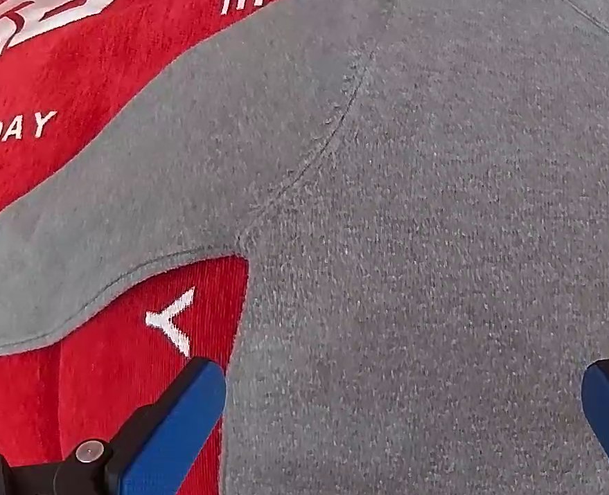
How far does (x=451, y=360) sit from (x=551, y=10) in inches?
7.11

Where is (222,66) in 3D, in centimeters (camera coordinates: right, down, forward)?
(-5.1, -10.0, 22.5)

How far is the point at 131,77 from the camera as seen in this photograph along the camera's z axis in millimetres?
267

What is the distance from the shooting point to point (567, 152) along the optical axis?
150 mm

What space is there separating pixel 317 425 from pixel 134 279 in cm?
11.8

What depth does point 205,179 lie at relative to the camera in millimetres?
206

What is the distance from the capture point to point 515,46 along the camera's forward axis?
170 millimetres

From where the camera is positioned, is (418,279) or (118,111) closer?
(418,279)

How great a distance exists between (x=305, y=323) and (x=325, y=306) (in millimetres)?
11

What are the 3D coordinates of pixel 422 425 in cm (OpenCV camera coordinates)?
(4.0, 6.4, 14.0)

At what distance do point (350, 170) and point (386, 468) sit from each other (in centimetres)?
12.2

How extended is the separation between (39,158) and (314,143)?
237mm

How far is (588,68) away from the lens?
15.5 centimetres

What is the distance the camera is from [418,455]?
138mm

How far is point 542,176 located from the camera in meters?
0.151

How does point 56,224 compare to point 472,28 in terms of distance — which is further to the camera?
point 56,224

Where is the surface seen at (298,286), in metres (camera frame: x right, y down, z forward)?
(-0.002, 0.016, 0.173)

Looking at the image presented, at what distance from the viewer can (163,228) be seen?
8.17 inches

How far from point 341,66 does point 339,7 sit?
0.046m

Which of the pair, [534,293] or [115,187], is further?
[115,187]

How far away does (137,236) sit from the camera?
0.699 feet
